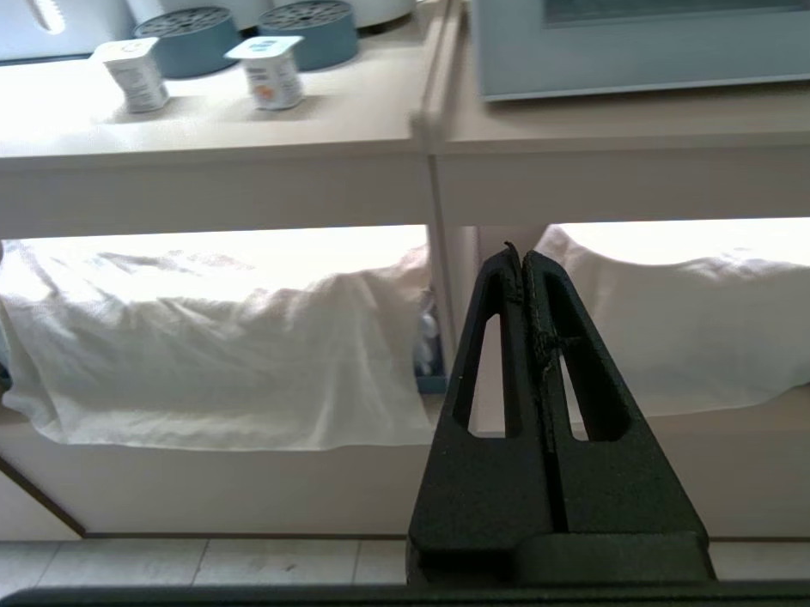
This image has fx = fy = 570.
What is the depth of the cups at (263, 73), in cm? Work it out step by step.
Physical size: about 7.3 cm
Edges: (263, 36), (264, 110)
Size in pixels = sqrt((264 - 263)^2 + (110 - 36)^2) = 74 px
Distance from the camera = focal length * physical size / size in pixels = 570 * 7.3 / 74 = 56.2 cm
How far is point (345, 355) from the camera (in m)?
0.860
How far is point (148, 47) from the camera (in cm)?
60.0
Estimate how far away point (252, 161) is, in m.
0.558
